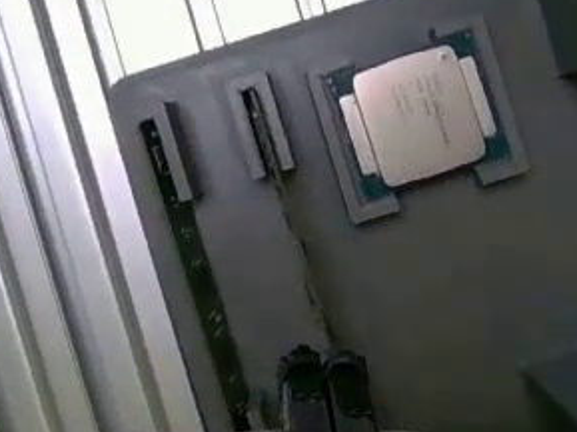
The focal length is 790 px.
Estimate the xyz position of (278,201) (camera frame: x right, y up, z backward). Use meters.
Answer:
(-0.004, 0.006, -0.284)

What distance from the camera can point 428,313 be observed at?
11.37 inches

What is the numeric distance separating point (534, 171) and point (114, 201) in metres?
0.154

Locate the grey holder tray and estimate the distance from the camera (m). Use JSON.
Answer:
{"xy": [460, 289], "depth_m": 0.288}

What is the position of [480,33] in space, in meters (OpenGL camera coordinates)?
(0.066, 0.063, -0.271)

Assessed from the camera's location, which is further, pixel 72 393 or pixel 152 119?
pixel 72 393

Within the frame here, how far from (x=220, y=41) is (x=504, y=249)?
12.9 centimetres

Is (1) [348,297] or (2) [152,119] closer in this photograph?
(2) [152,119]

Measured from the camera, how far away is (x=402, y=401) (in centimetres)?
29.1

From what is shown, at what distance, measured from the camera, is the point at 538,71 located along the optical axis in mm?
282

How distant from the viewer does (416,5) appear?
0.281 meters

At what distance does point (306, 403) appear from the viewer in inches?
5.28

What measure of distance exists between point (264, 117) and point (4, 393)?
149 mm

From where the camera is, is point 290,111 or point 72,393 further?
point 72,393

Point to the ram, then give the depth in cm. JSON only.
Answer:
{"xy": [200, 279], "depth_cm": 27.3}

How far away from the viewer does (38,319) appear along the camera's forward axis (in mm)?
300

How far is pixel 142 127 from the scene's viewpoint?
0.858 feet

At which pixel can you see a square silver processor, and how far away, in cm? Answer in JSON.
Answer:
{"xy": [420, 119], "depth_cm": 27.0}

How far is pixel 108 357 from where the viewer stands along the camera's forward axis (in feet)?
0.988

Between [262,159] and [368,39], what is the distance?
0.060 metres
